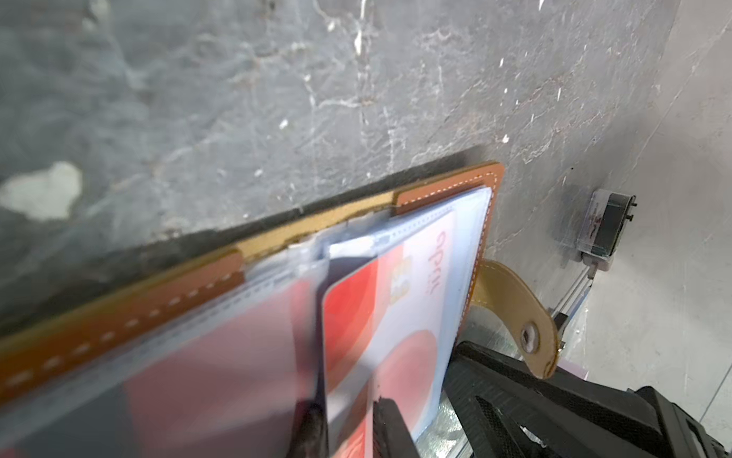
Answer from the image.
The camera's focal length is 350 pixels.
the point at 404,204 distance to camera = 4 in.
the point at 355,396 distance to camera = 4 in.
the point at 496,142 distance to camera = 5 in.
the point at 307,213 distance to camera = 3 in.
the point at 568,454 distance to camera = 5 in.
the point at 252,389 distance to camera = 3 in.
